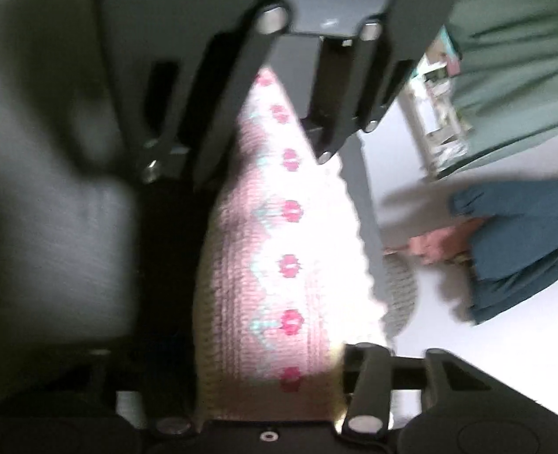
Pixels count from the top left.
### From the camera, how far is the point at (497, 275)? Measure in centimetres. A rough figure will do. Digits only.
105

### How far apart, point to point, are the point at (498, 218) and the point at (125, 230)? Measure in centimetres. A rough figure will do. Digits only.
119

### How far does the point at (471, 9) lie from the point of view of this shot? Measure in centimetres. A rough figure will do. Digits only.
106

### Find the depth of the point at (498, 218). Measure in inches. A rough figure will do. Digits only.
38

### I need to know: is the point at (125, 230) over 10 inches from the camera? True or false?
False.

